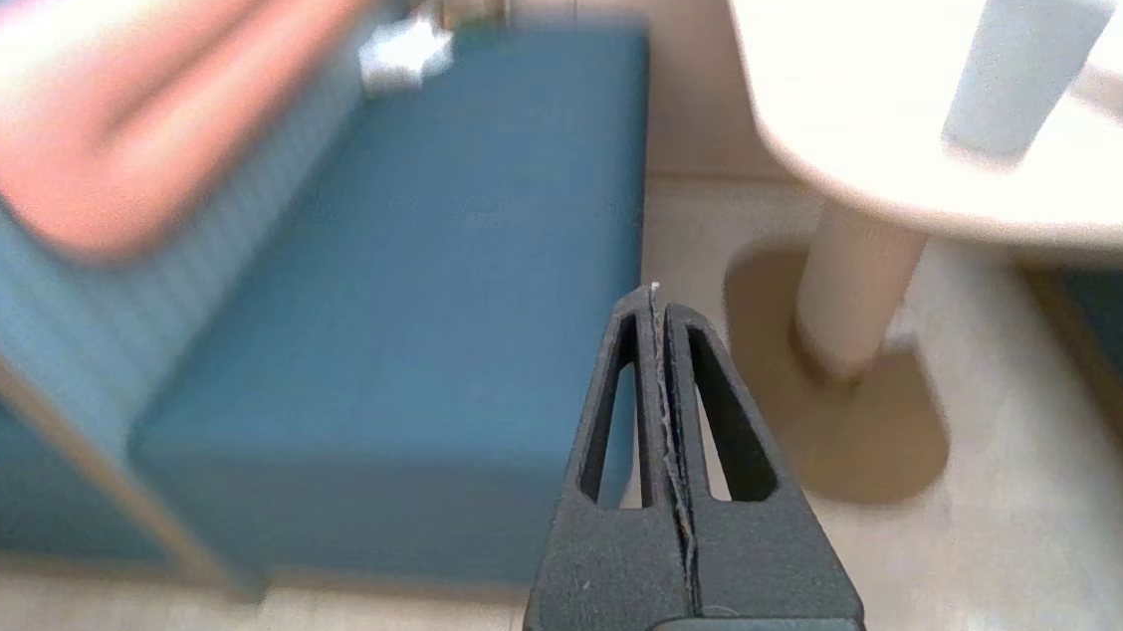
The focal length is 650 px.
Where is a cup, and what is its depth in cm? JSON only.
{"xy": [1024, 64], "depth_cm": 42.2}
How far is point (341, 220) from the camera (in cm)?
90.8
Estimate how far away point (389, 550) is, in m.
0.805
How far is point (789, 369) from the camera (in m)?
1.287
